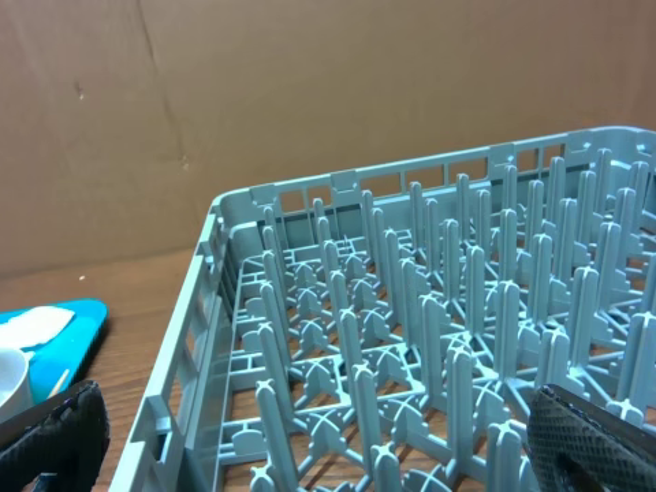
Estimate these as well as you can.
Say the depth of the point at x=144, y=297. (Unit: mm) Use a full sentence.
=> The distance between the lens and the point at x=144, y=297 is 527 millimeters.
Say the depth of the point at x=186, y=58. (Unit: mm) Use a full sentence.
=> The distance between the lens and the point at x=186, y=58 is 532 millimeters.
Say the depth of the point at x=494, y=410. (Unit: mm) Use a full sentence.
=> The distance between the lens and the point at x=494, y=410 is 259 millimeters.
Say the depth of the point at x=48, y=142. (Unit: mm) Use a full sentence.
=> The distance between the lens and the point at x=48, y=142 is 558 millimeters.
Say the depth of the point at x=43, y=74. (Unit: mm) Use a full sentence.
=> The distance between the lens and the point at x=43, y=74 is 522 millimeters.
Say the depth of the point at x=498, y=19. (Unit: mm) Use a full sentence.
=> The distance between the lens and the point at x=498, y=19 is 549 millimeters.
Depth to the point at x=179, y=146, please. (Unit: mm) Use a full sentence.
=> As far as I can tell, the point at x=179, y=146 is 577 millimeters from the camera.
